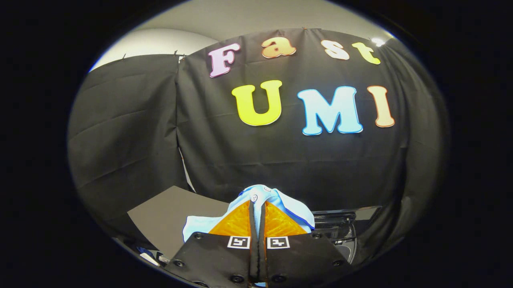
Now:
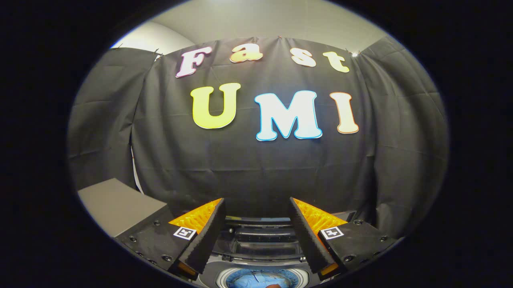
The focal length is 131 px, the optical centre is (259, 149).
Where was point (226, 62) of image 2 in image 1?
[260, 58]
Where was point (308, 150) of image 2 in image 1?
[350, 143]
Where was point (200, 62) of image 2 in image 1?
[232, 60]
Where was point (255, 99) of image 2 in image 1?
[298, 95]
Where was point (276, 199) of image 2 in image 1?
[321, 187]
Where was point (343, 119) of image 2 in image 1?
[380, 113]
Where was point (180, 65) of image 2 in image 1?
[211, 64]
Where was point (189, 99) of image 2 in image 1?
[232, 98]
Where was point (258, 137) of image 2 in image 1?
[304, 132]
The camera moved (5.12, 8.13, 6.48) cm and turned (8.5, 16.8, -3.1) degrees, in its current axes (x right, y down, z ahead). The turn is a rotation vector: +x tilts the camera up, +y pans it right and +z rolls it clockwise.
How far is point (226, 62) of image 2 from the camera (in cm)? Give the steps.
Match in image 1: (260, 58)
Lens distortion: too large to triangulate
Depth ≈ 67.6 cm
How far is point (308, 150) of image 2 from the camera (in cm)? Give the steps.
Match in image 1: (350, 143)
Lens distortion: too large to triangulate
Depth ≈ 65.9 cm
